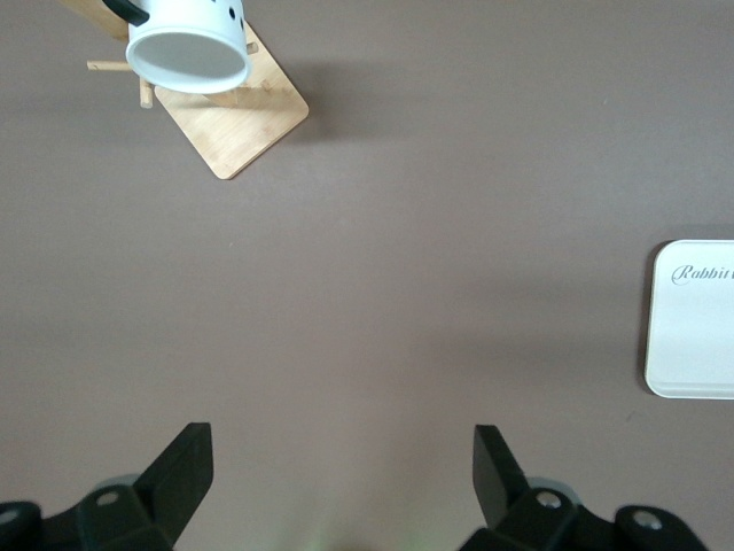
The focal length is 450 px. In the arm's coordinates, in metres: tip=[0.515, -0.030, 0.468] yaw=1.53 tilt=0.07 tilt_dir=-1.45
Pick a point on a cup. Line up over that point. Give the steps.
Cup: pixel (187, 46)
Where the gripper would land: (386, 291)
Gap right in the picture ≈ -0.137 m
Gap up in the picture ≈ 0.224 m
Picture right, in the arm's axes = (cos(yaw), sin(yaw)) = (cos(1.53), sin(1.53)) = (0.041, 0.999)
Picture up, in the arm's axes = (-sin(yaw), cos(yaw)) = (-0.999, 0.041)
Move = gap right · picture right + gap up · picture up = -0.137 · (0.041, 0.999) + 0.224 · (-0.999, 0.041) = (-0.229, -0.128) m
Target = tip + move = (0.515, -0.030) + (-0.229, -0.128) = (0.286, -0.158) m
Distance to move = √((-0.229)² + (-0.128)²) = 0.262 m
Lined up to begin with (within 0.02 m)? 0.262 ≥ 0.02, so no
